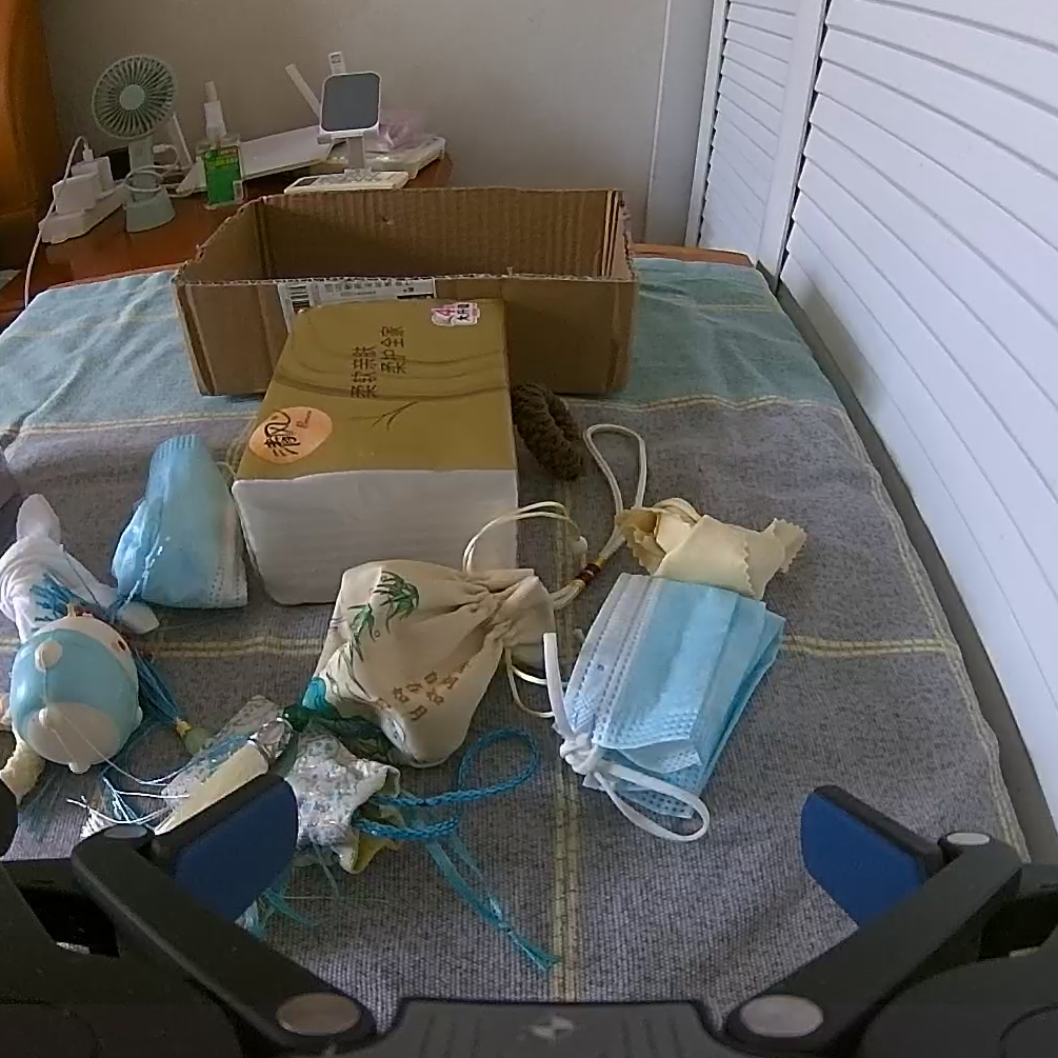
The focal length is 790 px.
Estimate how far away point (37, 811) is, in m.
0.219
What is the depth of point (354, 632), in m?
0.225
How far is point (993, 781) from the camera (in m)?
0.235
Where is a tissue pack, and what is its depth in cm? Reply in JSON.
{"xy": [385, 438], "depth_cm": 25.4}
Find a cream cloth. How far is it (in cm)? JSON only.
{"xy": [712, 538], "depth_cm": 25.9}
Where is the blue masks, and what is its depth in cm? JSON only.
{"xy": [670, 680], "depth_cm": 22.6}
